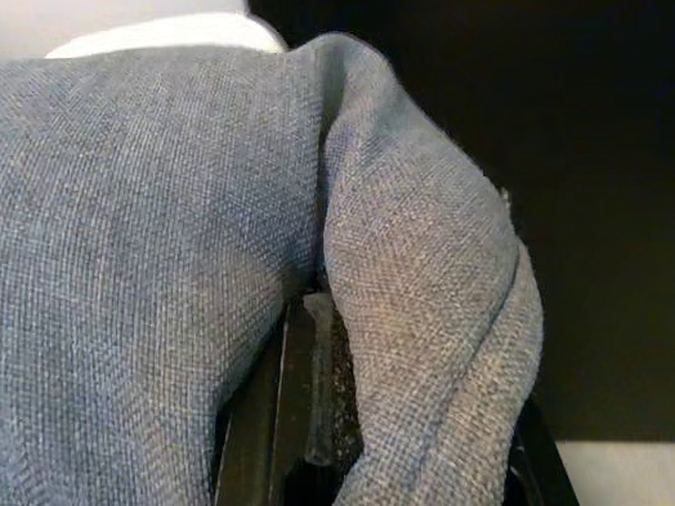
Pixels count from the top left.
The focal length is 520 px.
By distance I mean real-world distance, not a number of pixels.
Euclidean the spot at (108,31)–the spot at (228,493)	61.7 centimeters
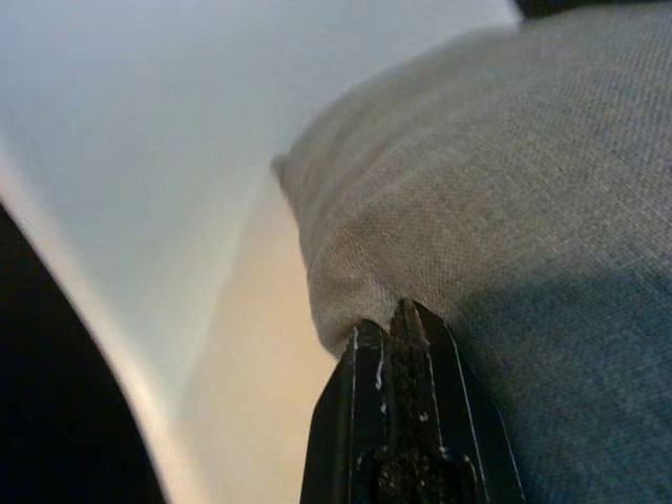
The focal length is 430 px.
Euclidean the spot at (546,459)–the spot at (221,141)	24.7 centimeters
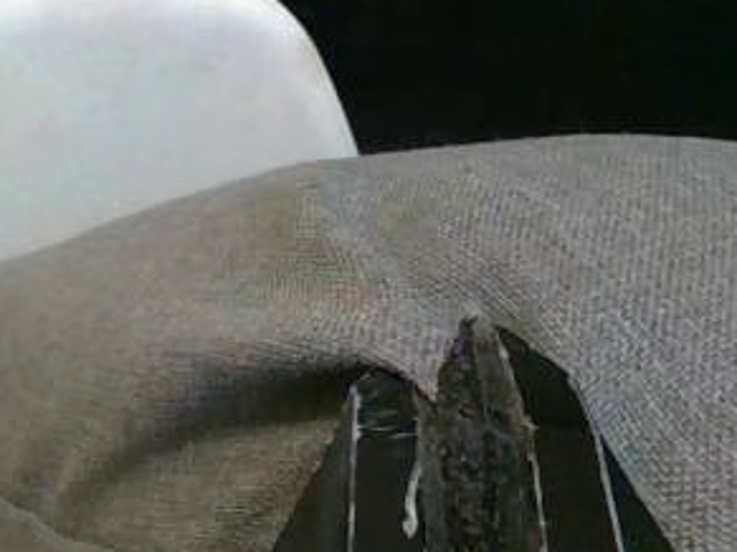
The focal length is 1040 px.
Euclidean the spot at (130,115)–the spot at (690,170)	25.2 centimeters
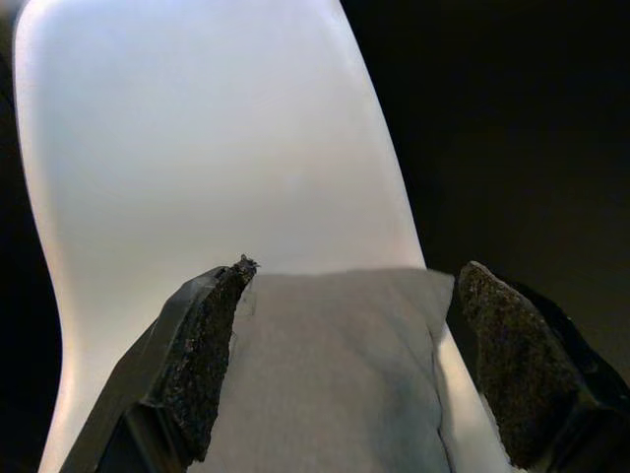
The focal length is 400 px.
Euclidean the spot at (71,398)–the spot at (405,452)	37.9 centimeters
